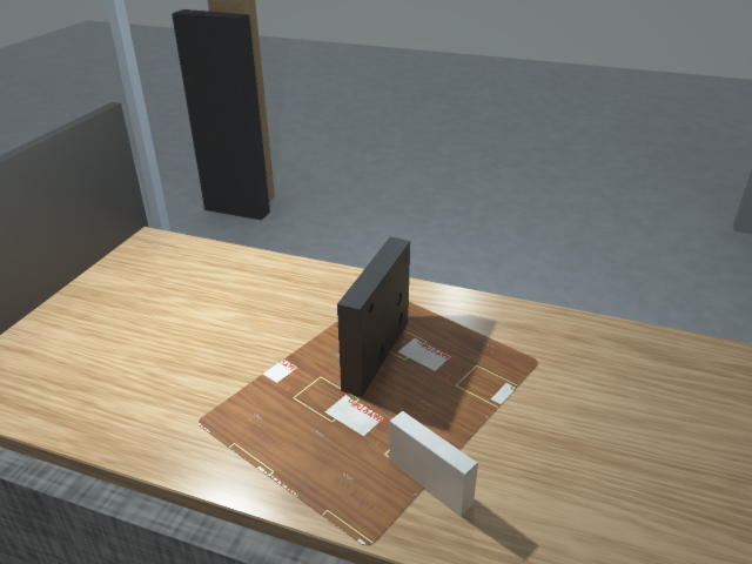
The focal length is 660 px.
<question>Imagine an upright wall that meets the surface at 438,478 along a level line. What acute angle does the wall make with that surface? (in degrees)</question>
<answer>0</answer>
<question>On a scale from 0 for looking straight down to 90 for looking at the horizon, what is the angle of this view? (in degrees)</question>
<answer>56</answer>
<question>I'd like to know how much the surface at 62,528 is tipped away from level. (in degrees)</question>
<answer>90</answer>
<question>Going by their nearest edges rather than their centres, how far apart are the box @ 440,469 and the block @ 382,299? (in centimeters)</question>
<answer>10.9</answer>
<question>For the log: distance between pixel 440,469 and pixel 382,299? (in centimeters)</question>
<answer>25.3</answer>
